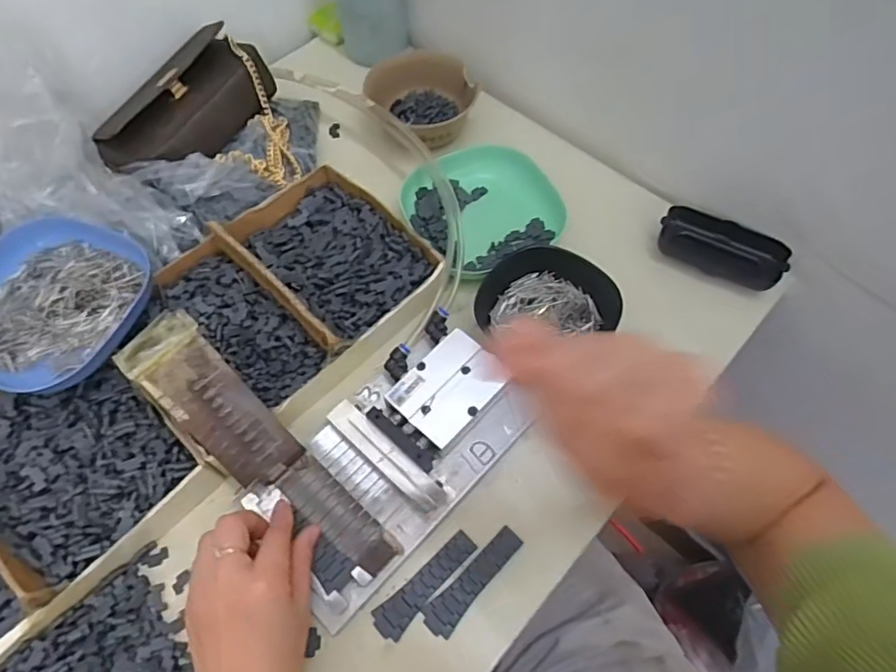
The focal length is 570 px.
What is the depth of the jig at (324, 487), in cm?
41.0
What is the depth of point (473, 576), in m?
0.399
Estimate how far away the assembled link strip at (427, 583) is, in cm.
40.2
